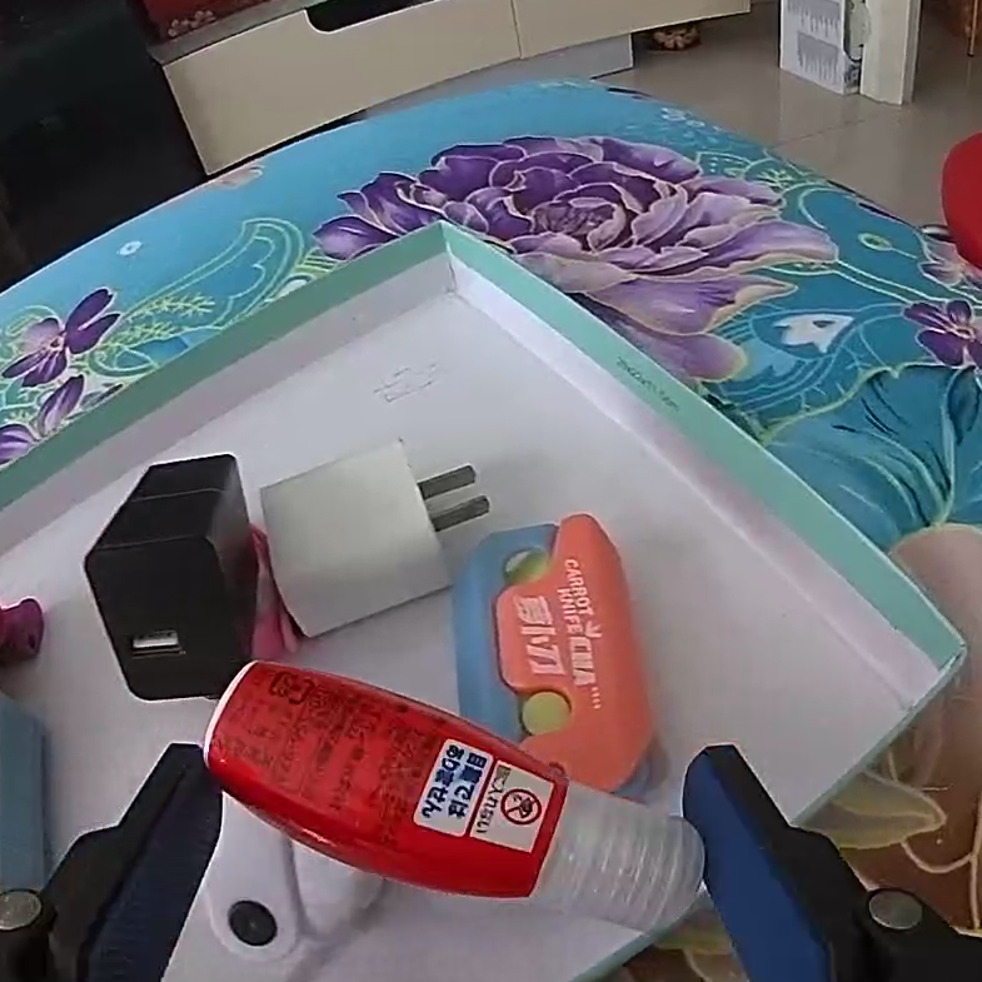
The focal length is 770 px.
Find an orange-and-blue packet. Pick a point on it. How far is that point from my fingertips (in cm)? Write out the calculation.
Where the fingertips would meet: at (451, 767), depth ≈ 12.9 cm
Orange-and-blue packet: at (549, 658), depth ≈ 16.4 cm
Forward = object depth − fingertip depth = 16.4 − 12.9 = 3.5 cm
Right of the fingertips ≈ 2.1 cm
Down from the fingertips ≈ -1.4 cm
Straight-line distance = √(forward² + right² + down²) = √(3.5² + 2.1² + (-1.4)²) = 4.3 cm
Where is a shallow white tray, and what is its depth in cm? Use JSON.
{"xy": [786, 642], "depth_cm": 17.6}
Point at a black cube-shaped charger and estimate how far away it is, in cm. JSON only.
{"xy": [174, 568], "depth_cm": 15.6}
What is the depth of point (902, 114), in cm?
121.3
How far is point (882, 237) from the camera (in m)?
0.261
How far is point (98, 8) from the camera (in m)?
0.857
